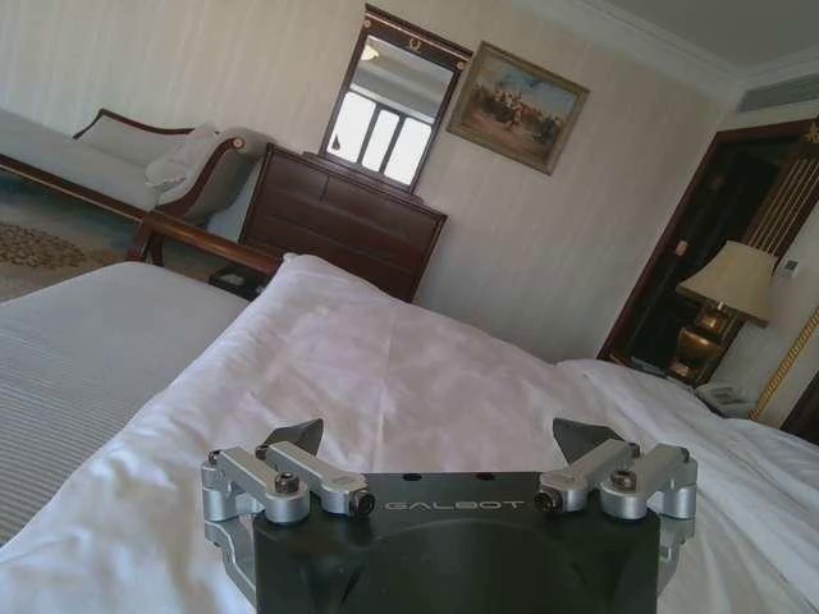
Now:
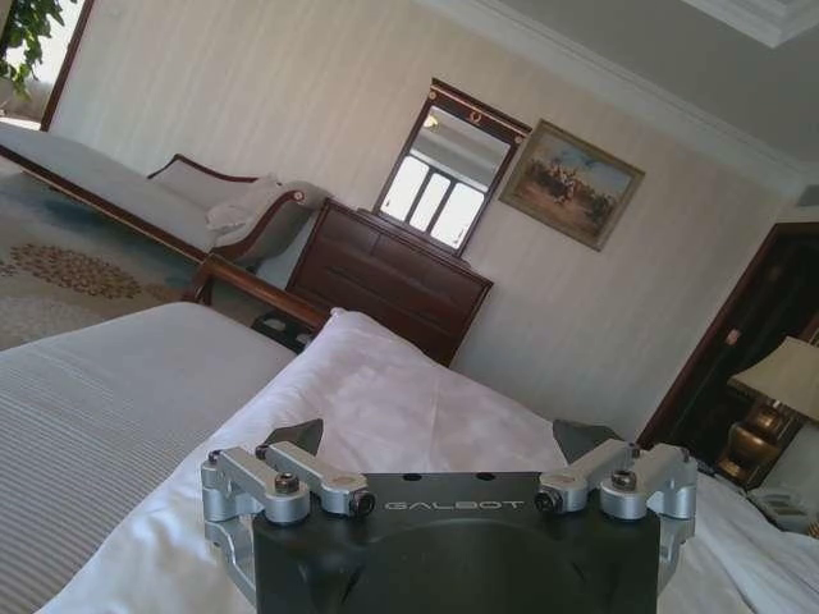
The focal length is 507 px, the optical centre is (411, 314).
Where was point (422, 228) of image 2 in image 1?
[375, 168]
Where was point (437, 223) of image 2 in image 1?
[389, 161]
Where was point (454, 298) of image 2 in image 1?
[411, 235]
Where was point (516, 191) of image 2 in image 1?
[463, 120]
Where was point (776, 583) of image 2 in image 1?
[711, 459]
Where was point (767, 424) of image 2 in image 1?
[711, 325]
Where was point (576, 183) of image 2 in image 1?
[522, 107]
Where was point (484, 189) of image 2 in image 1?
[431, 121]
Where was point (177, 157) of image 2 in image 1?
[102, 113]
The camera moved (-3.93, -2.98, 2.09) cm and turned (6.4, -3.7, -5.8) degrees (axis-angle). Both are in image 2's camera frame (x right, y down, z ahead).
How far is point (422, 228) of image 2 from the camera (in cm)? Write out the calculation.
Same point in image 1: (375, 168)
Lens distortion: small
Corrected for the turn = (375, 168) rotated by (-6.4, 3.7, 5.8) degrees = (420, 227)
Disparity in x = 420 - 422 = -2 px, too small to triangulate
Depth by eye ~ 355.1 cm
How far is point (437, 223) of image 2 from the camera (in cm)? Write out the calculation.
Same point in image 1: (389, 161)
Lens distortion: small
Corrected for the turn = (389, 161) rotated by (-6.4, 3.7, 5.8) degrees = (434, 221)
Disparity in x = 434 - 437 = -3 px, too small to triangulate
Depth by eye ~ 354.1 cm
